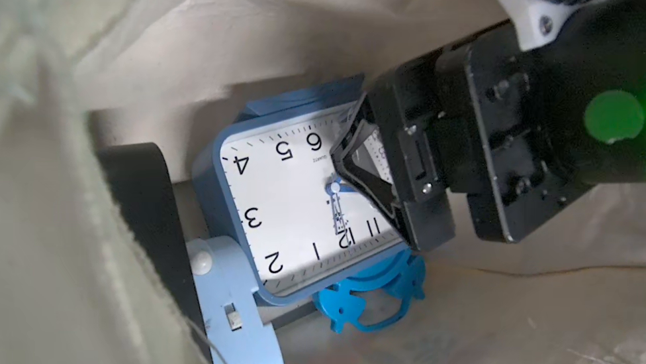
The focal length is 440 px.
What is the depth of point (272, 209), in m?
0.250
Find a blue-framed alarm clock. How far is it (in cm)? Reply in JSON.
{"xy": [310, 230], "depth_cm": 26.1}
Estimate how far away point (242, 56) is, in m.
0.244
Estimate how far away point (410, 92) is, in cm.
15.6
